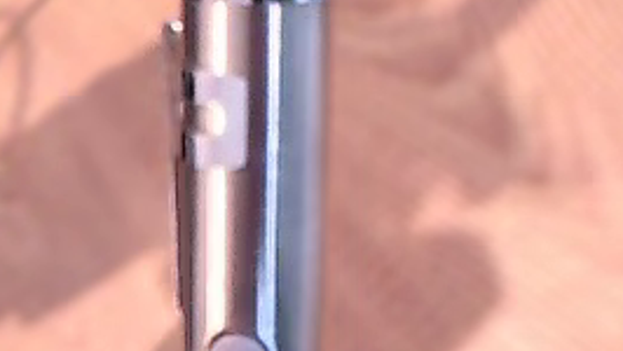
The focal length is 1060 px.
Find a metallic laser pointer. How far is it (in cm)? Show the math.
Position in the image: (247, 43)
Endpoints: (179, 240), (320, 243)
Span in the image = sqrt((320 - 179)^2 + (243 - 240)^2) = 141 px
Physical span ≈ 1.5 cm
Depth = focal length * physical span / span in the image = 1060 * 1.5 / 141 = 11.3 cm
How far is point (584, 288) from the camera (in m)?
0.307
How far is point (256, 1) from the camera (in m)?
0.104
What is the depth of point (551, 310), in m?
0.310
